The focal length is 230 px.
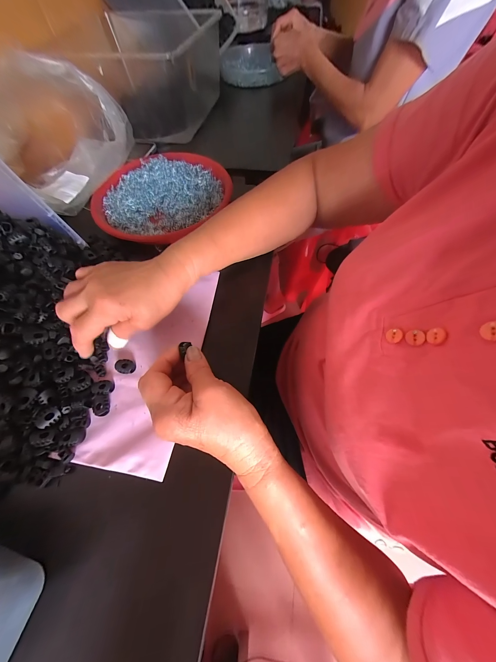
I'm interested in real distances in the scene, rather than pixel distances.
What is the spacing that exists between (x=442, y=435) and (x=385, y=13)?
741 mm

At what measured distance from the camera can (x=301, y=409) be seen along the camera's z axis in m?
0.322

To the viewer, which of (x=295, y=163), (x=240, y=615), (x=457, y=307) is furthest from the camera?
(x=240, y=615)

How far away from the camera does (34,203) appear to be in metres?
0.285

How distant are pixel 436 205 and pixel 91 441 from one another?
0.386 m

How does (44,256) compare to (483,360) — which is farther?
(44,256)

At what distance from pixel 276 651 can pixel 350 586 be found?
2.857ft

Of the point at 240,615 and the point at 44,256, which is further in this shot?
the point at 240,615

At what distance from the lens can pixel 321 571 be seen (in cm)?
17.8

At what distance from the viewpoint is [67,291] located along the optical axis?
0.801 ft

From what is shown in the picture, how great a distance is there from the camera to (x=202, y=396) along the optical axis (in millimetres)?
181

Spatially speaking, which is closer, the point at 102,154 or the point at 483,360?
the point at 483,360

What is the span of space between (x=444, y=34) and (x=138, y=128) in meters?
0.597

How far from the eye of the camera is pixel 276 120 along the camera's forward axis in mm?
736

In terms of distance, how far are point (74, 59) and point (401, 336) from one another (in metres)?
0.663

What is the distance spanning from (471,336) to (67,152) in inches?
28.09

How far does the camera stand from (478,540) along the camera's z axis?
4.68 inches

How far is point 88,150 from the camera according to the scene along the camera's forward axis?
38.3 cm

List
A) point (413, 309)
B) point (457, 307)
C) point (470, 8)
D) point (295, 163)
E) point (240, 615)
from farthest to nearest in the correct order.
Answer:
1. point (240, 615)
2. point (470, 8)
3. point (295, 163)
4. point (413, 309)
5. point (457, 307)

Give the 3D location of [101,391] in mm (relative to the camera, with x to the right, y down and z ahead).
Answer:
(-165, 68, 255)

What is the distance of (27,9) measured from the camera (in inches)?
16.27

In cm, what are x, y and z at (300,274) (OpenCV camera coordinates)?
(26.0, -28.0, 112.6)

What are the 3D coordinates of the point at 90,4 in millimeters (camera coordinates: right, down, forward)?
(-360, -747, 519)
